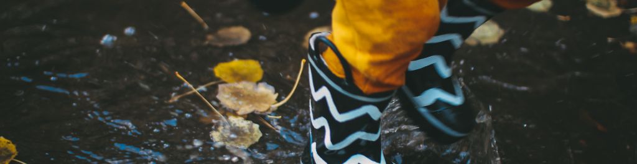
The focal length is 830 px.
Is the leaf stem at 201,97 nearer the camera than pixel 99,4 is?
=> Yes
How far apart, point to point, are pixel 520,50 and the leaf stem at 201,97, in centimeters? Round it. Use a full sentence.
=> The real-world distance between pixel 520,50 and the leaf stem at 201,97 is approximately 40 centimeters.
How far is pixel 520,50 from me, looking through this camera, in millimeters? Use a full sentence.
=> The estimated depth of pixel 520,50 from the camera is 1034 millimeters.
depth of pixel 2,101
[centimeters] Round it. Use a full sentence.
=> Pixel 2,101 has a depth from the camera of 90 centimeters.
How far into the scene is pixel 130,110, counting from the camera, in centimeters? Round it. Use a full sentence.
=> Pixel 130,110 has a depth from the camera of 90 centimeters.
